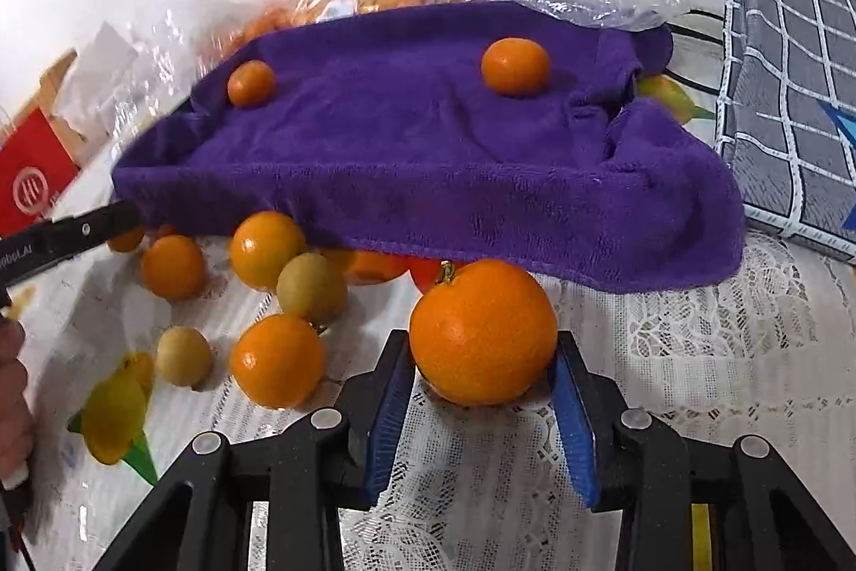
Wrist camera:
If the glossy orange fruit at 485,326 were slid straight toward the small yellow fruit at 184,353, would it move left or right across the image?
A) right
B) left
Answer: B
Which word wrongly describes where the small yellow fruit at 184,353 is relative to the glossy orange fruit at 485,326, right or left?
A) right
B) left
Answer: A
